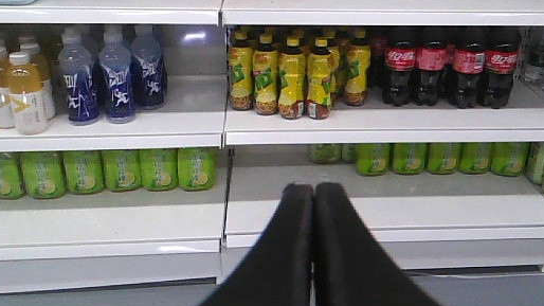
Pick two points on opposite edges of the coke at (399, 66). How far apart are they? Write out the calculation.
Physical size ~ 7.4 cm
Edges: (385, 64), (413, 68)
Apparent size = sqrt((413 - 385)**2 + (68 - 64)**2) = 28 px
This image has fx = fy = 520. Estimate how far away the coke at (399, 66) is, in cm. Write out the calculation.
Depth = focal length * physical size / apparent size = 520 * 7.4 / 28 = 137.4 cm
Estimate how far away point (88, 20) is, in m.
1.094
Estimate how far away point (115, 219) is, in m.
1.331
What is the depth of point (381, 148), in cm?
150.5
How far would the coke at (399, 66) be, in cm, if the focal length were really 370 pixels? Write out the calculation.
Depth = focal length * physical size / apparent size = 370 * 7.4 / 28 = 97.8 cm
